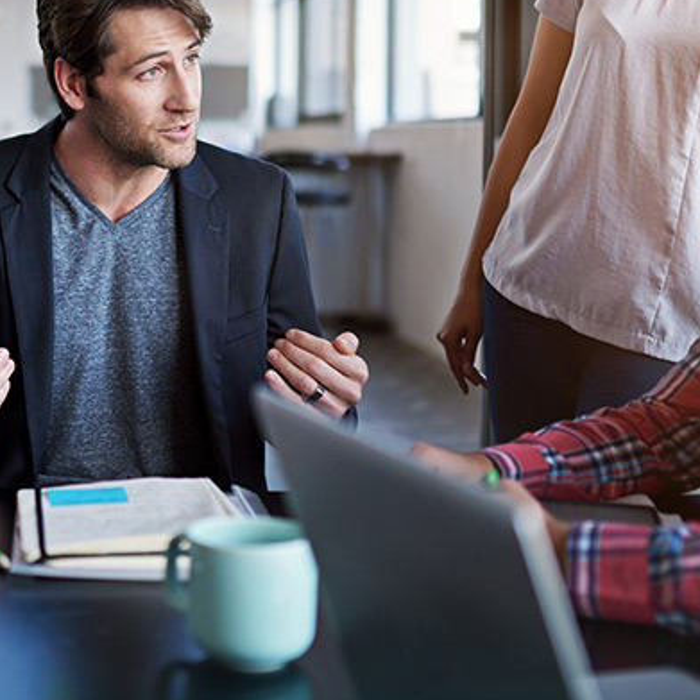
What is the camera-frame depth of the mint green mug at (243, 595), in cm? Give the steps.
Opposite edges: (245, 516), (245, 673)
Real size parallel to the image plane ≈ 10.6 cm
Size in pixels = 673 - 516 = 157 px
Focal length ≈ 1300 px
Distance = focal length · real size / size in pixels = 1300 · 10.6 / 157 = 87.8 cm
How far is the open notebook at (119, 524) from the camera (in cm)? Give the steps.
Opposite edges: (16, 511), (254, 511)
Real size parallel to the image plane ≈ 21.6 cm
Size in pixels = 254 - 16 = 238 px
Distance = focal length · real size / size in pixels = 1300 · 21.6 / 238 = 118.0 cm
